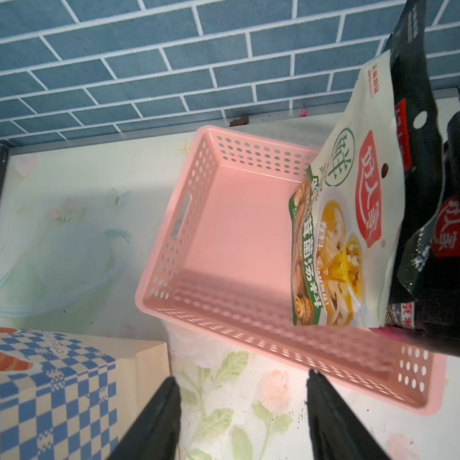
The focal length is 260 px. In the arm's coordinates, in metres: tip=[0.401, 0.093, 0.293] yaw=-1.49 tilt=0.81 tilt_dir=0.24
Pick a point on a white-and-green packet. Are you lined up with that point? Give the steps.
White-and-green packet: pixel (344, 223)
Spot straight below the gripper: (269, 351)
Offset right in the picture ≈ 0.070 m
Offset up in the picture ≈ 0.098 m
Picture right, in the arm's axes = (cos(yaw), sin(yaw)) = (cos(-1.49), sin(-1.49)) = (0.081, -0.997)
Picture up, in the arm's axes = (-sin(yaw), cos(yaw)) = (0.997, 0.081)
Move = offset right × picture right + offset up × picture up = 0.070 × (0.081, -0.997) + 0.098 × (0.997, 0.081) = (0.103, -0.062) m
New position = tip + move = (0.401, 0.093) + (0.103, -0.062) = (0.504, 0.031) m
Distance to move = √(0.103² + (-0.062)²) = 0.120 m
Lined up (within 0.02 m)? 0.120 ≥ 0.02, so no
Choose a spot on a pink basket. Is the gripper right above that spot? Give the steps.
Pink basket: pixel (184, 223)
Spot straight below the gripper: (269, 351)
Offset right in the picture ≈ -0.119 m
Offset up in the picture ≈ 0.159 m
Picture right, in the arm's axes = (cos(yaw), sin(yaw)) = (cos(-1.49), sin(-1.49)) = (0.081, -0.997)
Picture up, in the arm's axes = (-sin(yaw), cos(yaw)) = (0.997, 0.081)
Move = offset right × picture right + offset up × picture up = -0.119 × (0.081, -0.997) + 0.159 × (0.997, 0.081) = (0.149, 0.132) m
New position = tip + move = (0.401, 0.093) + (0.149, 0.132) = (0.550, 0.225) m
Distance to move = √(0.149² + 0.132²) = 0.199 m
Lined up (within 0.02 m)? 0.199 ≥ 0.02, so no
